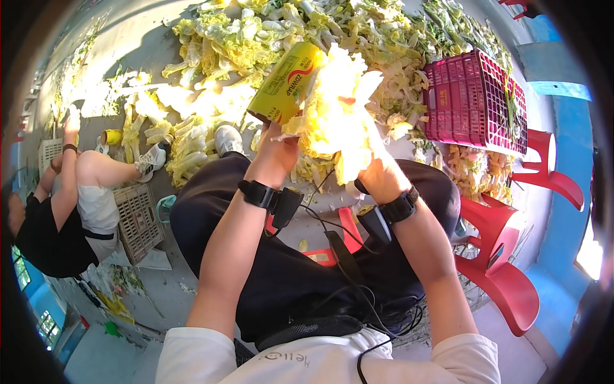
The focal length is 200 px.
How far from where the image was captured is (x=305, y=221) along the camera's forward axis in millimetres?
927

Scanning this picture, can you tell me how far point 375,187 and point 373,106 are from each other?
64.1cm

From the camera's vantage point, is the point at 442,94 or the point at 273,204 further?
the point at 442,94

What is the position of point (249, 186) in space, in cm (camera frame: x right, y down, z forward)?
(-9.2, -1.7, 30.3)

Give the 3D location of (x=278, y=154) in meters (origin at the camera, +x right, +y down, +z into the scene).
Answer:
(-0.048, -0.071, 0.317)

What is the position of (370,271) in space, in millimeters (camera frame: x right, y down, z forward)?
(137, 159, 386)

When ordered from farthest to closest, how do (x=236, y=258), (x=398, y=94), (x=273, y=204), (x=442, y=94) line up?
(x=398, y=94)
(x=442, y=94)
(x=273, y=204)
(x=236, y=258)

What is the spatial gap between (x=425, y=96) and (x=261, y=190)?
0.92m

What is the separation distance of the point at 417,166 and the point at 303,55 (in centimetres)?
35.1

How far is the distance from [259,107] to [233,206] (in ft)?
0.56

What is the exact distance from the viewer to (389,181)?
28.0 cm

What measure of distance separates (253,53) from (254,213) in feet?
2.40

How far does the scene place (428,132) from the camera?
78.8 cm

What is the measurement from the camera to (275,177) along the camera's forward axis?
322mm

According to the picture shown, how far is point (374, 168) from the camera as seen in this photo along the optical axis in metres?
0.29

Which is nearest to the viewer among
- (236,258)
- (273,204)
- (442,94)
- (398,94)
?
(236,258)

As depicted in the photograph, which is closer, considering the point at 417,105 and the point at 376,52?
the point at 376,52

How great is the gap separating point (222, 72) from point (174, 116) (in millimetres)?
335

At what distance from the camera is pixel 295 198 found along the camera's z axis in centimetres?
31.7

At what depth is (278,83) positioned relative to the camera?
28.7cm

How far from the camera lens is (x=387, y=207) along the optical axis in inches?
11.40

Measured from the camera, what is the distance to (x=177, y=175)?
0.73m

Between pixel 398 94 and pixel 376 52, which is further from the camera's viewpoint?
pixel 398 94
